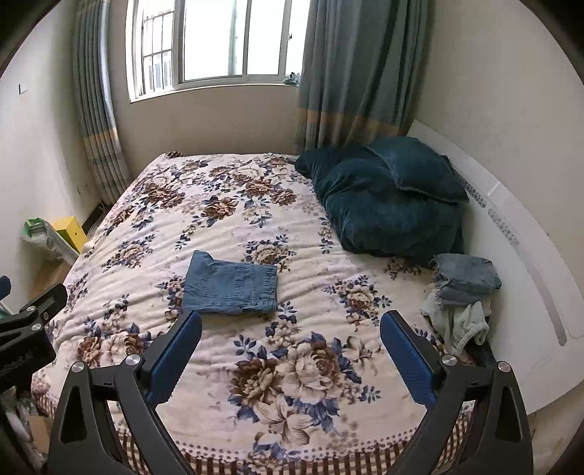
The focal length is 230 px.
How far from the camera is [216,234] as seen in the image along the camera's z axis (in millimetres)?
913

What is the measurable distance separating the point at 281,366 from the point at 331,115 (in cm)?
155.8

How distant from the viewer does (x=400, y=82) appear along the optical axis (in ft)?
3.85

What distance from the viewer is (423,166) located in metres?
0.86

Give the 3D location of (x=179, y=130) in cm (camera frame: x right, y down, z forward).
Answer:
(-91.8, -96.0, 151.3)

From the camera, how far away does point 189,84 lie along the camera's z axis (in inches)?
51.84

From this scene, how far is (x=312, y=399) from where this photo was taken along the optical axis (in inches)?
20.14

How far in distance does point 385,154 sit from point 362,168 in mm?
237

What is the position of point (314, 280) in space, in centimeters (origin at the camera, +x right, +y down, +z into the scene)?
(8.4, 11.8, 80.2)

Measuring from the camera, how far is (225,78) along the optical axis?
4.412 ft

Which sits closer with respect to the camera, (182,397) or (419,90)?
(182,397)

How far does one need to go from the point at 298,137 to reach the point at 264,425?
1690 mm

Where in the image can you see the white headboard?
(518,263)

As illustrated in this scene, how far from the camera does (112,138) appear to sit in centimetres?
131.4

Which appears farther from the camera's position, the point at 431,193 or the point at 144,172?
the point at 144,172

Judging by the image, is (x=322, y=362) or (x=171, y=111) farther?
(x=171, y=111)

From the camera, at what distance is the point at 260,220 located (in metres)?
0.99

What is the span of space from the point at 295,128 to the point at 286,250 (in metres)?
1.17
